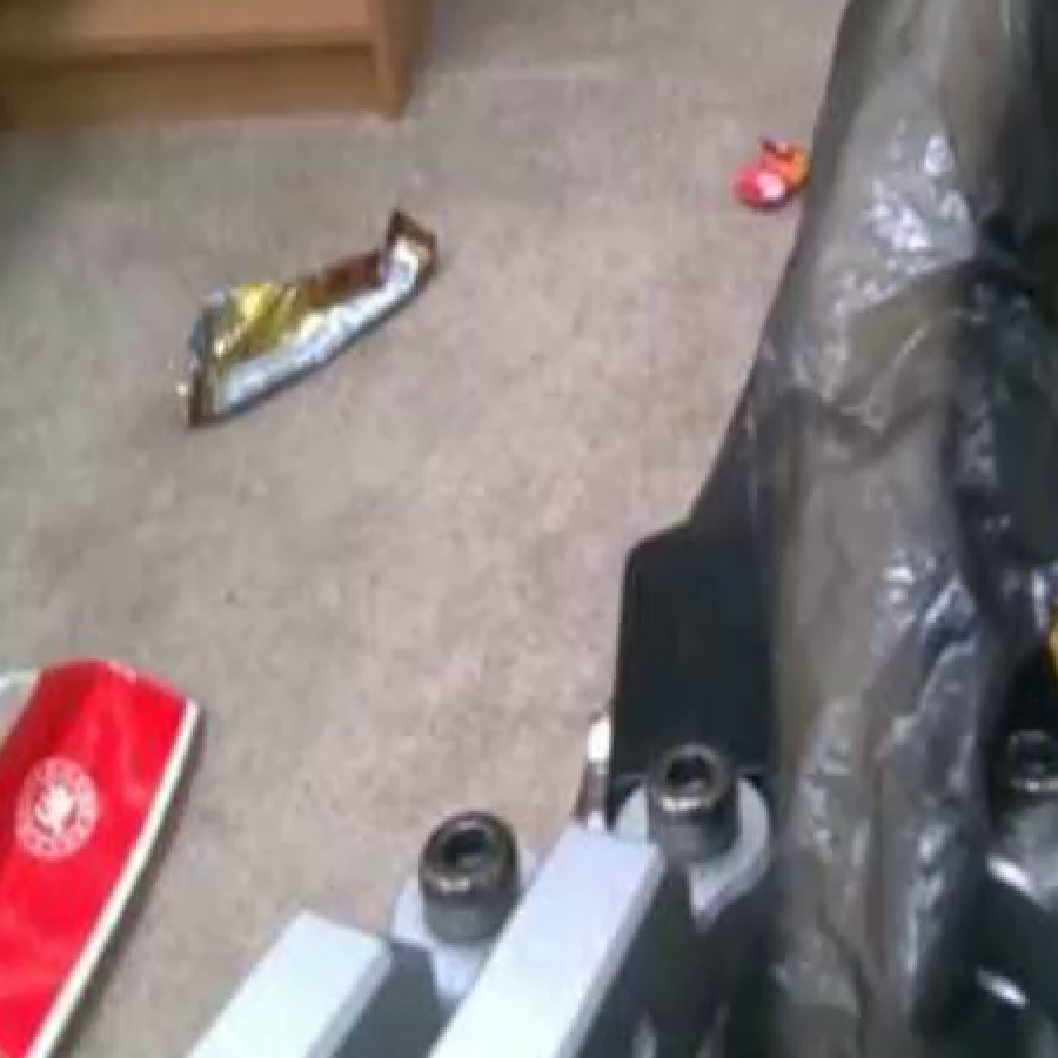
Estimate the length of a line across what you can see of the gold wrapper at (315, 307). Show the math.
Physical span: about 18.8 cm
Edge pixels: (187, 372), (437, 247)
Span in pixels = sqrt((437 - 187)^2 + (372 - 247)^2) = 280 px
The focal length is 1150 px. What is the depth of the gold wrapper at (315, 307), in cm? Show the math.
Depth = focal length * physical span / span in pixels = 1150 * 18.8 / 280 = 77.2 cm
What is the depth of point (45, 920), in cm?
52.7
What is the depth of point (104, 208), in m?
0.917
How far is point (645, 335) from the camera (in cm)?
81.6
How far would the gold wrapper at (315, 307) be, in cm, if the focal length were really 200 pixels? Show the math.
Depth = focal length * physical span / span in pixels = 200 * 18.8 / 280 = 13.4 cm
